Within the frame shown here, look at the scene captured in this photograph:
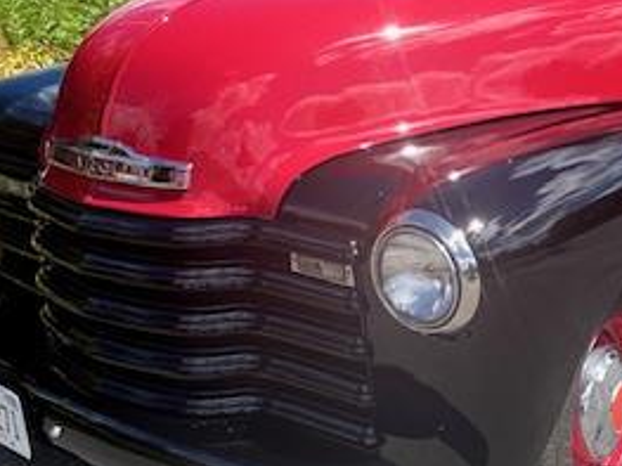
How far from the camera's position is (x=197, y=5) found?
2839 millimetres

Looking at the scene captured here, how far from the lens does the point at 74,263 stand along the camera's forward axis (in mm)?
2686

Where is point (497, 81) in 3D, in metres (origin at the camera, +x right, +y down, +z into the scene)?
(0.45, -0.36, 2.76)

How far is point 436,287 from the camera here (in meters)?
2.23

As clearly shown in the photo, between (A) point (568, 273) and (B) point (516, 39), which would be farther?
(B) point (516, 39)

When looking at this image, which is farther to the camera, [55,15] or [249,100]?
[55,15]

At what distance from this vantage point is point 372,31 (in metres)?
2.69

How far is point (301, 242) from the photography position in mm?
2407

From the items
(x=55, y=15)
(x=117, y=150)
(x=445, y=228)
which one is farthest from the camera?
(x=55, y=15)

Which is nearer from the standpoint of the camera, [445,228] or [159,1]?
[445,228]

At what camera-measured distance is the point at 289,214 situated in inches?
96.9

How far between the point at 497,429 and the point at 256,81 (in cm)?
92

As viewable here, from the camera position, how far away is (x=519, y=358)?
2299mm

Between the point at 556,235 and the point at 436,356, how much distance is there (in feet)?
1.13

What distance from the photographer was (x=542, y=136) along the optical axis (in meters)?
2.59

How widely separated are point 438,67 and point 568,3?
454 millimetres

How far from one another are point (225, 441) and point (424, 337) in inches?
20.3

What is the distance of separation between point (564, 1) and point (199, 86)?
38.2 inches

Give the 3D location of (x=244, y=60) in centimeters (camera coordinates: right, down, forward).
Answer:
(-15, -39, 262)

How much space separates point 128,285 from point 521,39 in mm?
1106

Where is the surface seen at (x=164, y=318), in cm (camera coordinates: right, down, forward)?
(-31, 18, 255)

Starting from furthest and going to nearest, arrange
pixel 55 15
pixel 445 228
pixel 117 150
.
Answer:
pixel 55 15, pixel 117 150, pixel 445 228

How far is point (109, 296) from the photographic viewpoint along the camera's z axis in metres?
2.65
